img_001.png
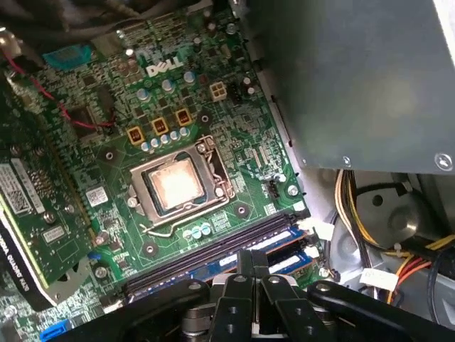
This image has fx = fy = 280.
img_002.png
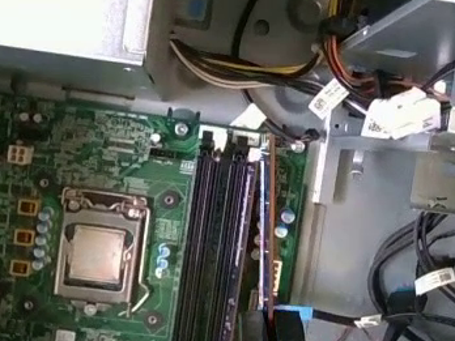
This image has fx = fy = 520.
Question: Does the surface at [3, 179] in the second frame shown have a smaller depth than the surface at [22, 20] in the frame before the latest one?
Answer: No

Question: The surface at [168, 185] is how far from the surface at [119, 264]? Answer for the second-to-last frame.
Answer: Approximately 7.0 centimetres

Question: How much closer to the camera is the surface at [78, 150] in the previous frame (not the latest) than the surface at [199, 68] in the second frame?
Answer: 10.3 centimetres

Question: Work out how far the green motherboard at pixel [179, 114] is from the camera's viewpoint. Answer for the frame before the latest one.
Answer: Approximately 20.5 centimetres

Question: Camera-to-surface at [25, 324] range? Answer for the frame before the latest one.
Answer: Approximately 20.3 centimetres

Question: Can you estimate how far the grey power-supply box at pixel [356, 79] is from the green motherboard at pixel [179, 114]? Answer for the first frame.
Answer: Approximately 12.3 centimetres

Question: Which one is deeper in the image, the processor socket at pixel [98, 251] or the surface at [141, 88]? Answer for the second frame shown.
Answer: The processor socket at pixel [98, 251]

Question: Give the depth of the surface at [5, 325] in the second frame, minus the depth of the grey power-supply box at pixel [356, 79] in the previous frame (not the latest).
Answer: 19.0 centimetres

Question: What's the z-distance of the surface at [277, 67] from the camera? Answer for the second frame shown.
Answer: Approximately 32.7 centimetres

